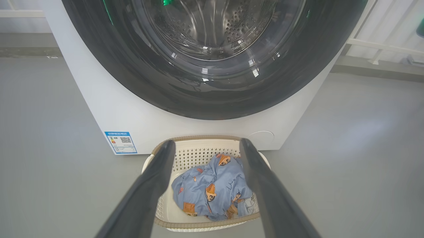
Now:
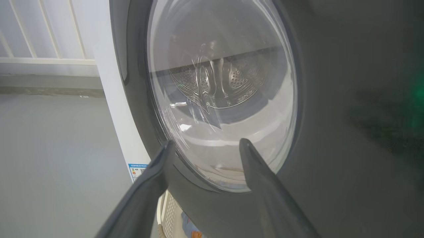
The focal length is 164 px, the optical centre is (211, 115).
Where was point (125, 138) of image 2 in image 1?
[94, 101]
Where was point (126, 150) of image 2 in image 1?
[99, 116]
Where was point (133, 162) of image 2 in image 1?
[111, 130]
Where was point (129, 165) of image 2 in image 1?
[106, 133]
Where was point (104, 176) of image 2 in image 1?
[81, 146]
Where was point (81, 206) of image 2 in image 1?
[56, 181]
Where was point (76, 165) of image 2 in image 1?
[47, 135]
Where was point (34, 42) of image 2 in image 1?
out of view
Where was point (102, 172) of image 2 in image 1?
[78, 142]
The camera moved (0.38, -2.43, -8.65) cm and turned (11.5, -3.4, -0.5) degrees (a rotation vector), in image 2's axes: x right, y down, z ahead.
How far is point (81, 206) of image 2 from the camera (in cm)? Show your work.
Match in image 1: (56, 181)
Lens distortion: too large to triangulate
Estimated depth ≈ 51.5 cm
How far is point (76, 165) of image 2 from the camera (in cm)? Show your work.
Match in image 1: (47, 135)
Lens distortion: too large to triangulate
Estimated depth ≈ 64.9 cm
